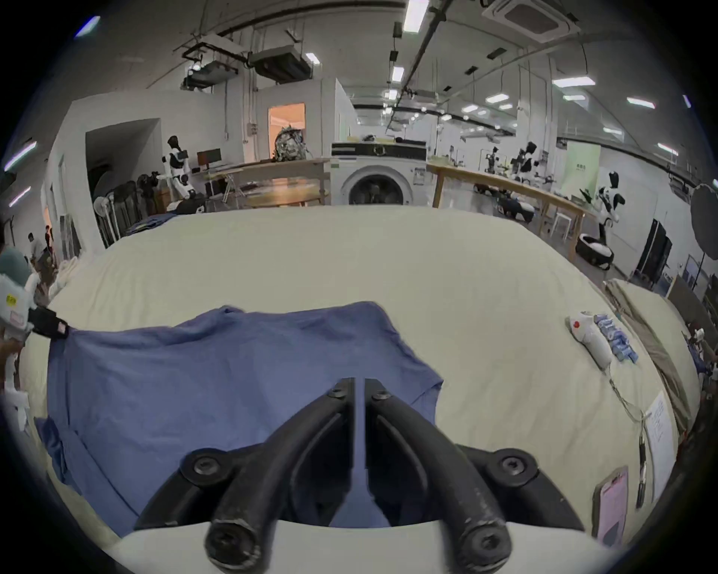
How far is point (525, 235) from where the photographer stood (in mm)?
644

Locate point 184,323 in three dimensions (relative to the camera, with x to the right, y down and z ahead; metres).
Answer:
(-0.271, 0.056, 0.256)

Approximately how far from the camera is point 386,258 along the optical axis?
17.19 inches

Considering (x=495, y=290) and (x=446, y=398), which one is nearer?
(x=446, y=398)

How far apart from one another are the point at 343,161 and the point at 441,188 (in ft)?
2.137

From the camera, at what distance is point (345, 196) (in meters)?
1.261

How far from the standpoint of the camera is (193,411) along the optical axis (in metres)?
0.163

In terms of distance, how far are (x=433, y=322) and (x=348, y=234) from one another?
34.5 centimetres

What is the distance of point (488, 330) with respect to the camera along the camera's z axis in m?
0.271

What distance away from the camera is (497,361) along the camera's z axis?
0.227m

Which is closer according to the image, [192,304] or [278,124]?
[192,304]

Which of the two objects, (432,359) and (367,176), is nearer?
(432,359)

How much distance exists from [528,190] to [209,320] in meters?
1.770

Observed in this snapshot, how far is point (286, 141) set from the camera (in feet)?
4.023

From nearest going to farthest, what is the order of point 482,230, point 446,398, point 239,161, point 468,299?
point 446,398 < point 468,299 < point 482,230 < point 239,161

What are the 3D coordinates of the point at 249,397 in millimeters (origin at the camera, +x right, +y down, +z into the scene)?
(-117, 119, 189)

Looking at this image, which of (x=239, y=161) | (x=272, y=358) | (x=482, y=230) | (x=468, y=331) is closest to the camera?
(x=272, y=358)

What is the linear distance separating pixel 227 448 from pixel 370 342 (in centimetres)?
19.8

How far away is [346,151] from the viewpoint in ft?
3.557

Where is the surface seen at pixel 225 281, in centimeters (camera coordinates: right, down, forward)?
(-25.9, -1.1, 36.2)

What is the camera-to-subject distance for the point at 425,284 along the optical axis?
0.365 m

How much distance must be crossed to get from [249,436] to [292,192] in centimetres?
186.5

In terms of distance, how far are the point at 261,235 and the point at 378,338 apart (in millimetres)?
464
